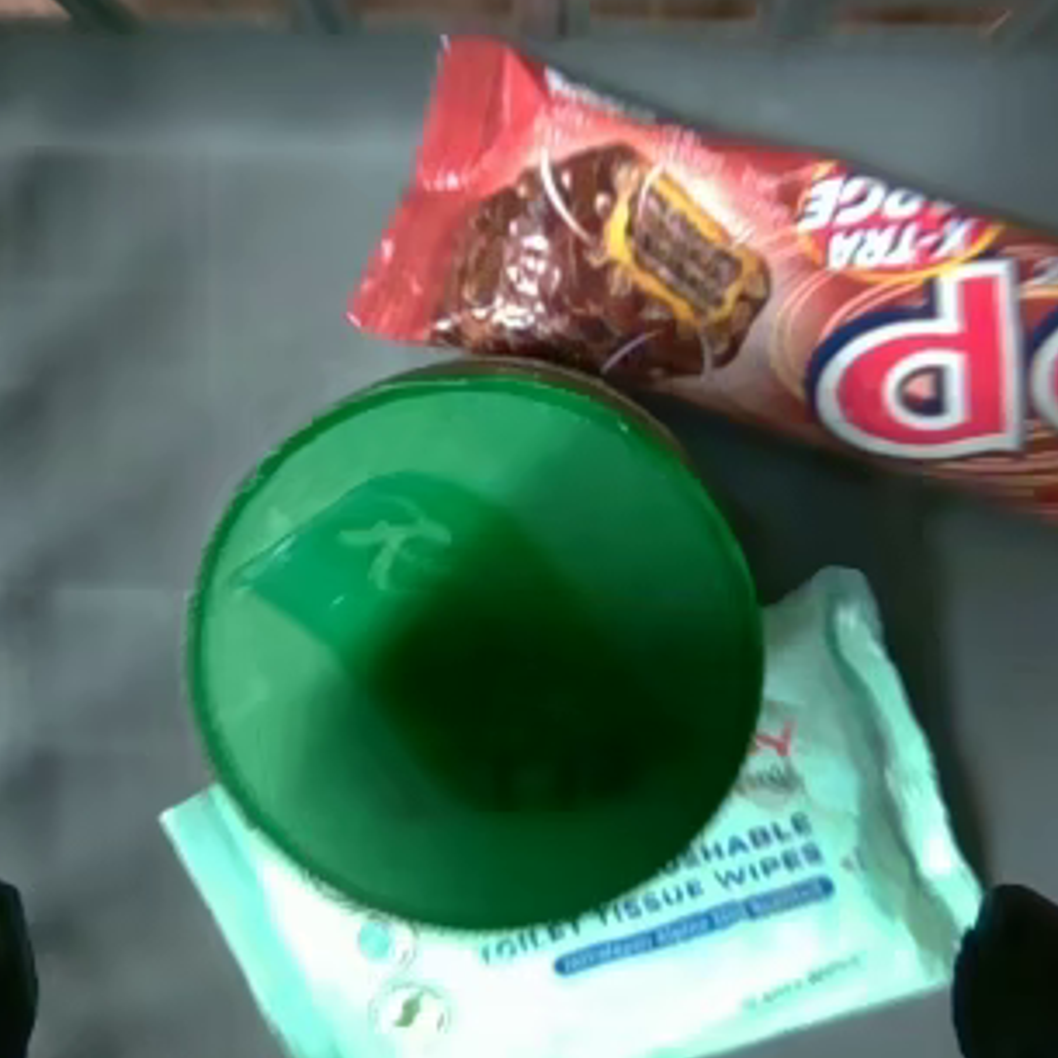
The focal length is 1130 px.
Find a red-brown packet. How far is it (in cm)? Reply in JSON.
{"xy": [643, 251], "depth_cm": 18.5}
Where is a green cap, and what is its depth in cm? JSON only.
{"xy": [473, 622], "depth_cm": 12.7}
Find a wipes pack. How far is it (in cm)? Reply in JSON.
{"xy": [452, 1028], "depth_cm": 20.3}
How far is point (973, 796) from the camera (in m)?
0.21
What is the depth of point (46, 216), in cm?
20.7
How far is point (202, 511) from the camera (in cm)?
21.3
